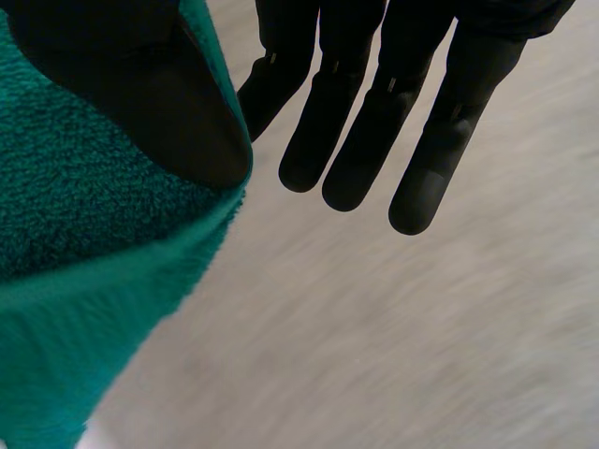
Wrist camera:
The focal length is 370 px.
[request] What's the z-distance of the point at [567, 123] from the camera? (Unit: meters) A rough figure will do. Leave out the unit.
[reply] 0.39
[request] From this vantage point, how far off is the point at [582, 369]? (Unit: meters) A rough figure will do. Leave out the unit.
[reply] 0.37
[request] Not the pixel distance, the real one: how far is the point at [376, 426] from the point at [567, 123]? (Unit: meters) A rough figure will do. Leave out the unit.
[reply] 0.38
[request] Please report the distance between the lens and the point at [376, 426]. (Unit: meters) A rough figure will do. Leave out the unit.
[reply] 0.39
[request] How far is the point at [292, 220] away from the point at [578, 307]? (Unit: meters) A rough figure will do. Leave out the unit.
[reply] 0.31
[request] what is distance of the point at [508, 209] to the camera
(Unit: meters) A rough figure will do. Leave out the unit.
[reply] 0.39
